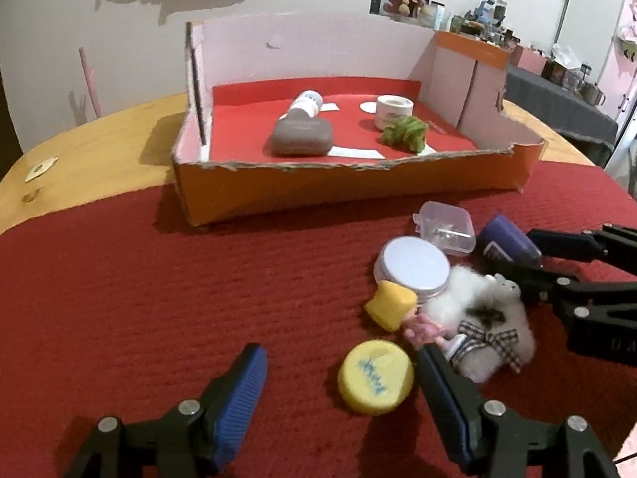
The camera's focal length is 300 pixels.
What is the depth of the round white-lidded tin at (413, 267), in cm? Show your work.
Real size ≈ 3.9 cm
Opposite edges: (380, 251), (448, 284)
Size in pixels = √((448 − 380)² + (284 − 251)²) = 76 px
Depth = focal length × real size / size in pixels = 300 × 3.9 / 76 = 15.4 cm
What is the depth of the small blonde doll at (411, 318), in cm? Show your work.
Real size ≈ 3.8 cm
Opposite edges: (374, 294), (445, 340)
Size in pixels = √((445 − 374)² + (340 − 294)²) = 85 px
Depth = focal length × real size / size in pixels = 300 × 3.8 / 85 = 13.4 cm
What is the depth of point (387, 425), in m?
0.110
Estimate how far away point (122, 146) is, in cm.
23.8
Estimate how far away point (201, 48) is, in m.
0.208
